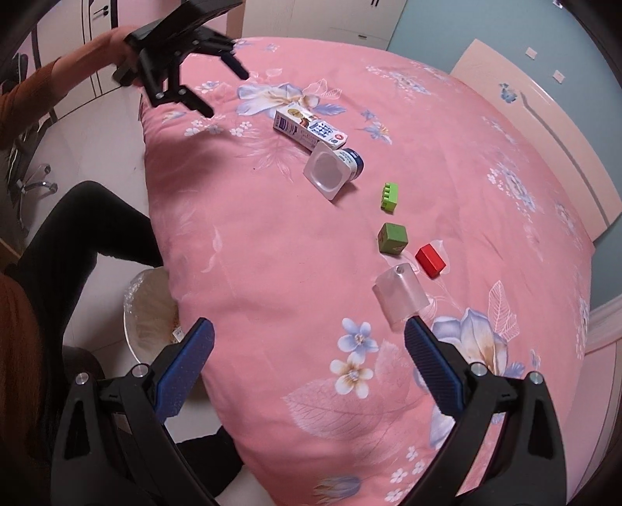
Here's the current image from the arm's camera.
Q1. Locate a white trash bin with one point.
A1. (150,311)

Q2. Tell me how far into the scene the green studded brick sits, measured from the camera. I need it in meters.
A2. 0.333 metres

Q3. Find which of the red block and point (214,123) lies farther from the camera.
A3. point (214,123)

Q4. Find a green cube. Give the pixel, then the depth in meters.
A4. (393,238), 0.284 metres

